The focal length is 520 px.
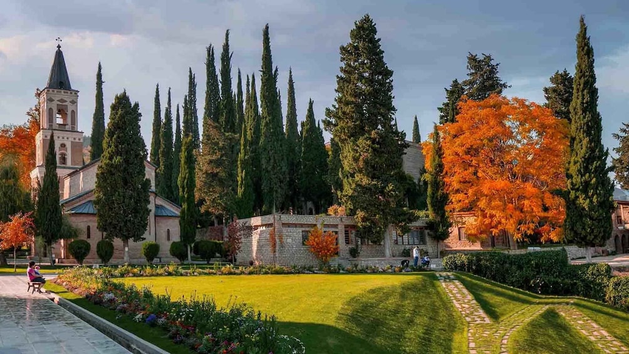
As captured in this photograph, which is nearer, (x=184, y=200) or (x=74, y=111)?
(x=184, y=200)

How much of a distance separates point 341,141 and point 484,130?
974 centimetres

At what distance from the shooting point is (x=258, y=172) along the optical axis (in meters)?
50.2

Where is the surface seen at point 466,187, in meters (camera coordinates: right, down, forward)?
(10.62, 0.70, 36.31)

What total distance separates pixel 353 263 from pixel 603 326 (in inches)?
624

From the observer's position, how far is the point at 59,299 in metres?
17.4

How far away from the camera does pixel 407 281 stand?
22.6 m

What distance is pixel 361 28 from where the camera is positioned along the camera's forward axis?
119 feet

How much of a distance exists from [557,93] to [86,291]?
4422cm

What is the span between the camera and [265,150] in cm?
4875

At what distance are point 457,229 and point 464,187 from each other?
34.1 feet

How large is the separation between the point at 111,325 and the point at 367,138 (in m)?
24.4

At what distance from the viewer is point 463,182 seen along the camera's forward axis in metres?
36.9

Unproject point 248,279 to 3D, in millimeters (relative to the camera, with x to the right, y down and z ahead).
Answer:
(-3039, 4695, 23891)

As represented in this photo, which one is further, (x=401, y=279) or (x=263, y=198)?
(x=263, y=198)

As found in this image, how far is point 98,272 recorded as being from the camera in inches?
923

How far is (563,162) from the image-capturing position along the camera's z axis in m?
33.7

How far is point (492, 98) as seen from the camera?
3653 cm

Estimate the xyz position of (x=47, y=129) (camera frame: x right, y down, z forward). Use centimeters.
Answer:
(-2499, -446, 4872)

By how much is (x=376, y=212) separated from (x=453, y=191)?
770 centimetres

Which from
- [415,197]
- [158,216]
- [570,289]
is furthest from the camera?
[415,197]

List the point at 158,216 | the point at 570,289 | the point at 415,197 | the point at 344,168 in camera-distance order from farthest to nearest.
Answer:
1. the point at 415,197
2. the point at 158,216
3. the point at 344,168
4. the point at 570,289

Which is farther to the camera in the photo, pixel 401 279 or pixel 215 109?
pixel 215 109
